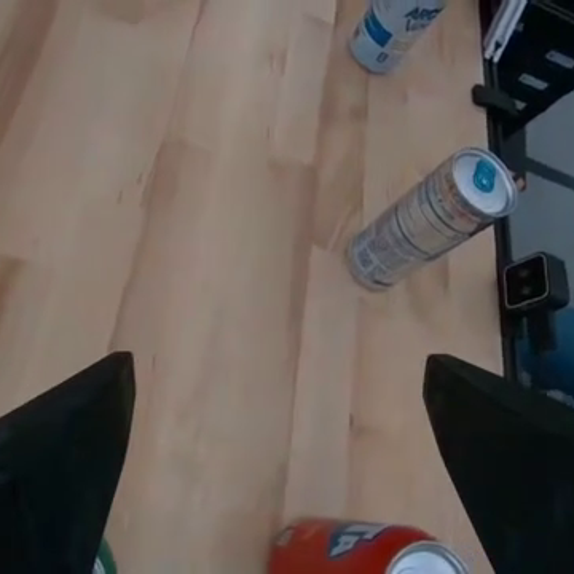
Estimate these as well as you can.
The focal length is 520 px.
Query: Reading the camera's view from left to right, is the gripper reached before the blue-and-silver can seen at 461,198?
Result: Yes
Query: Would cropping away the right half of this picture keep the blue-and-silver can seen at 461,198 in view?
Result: No
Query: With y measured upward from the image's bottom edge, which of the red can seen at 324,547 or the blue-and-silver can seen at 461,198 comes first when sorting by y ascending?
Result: The red can
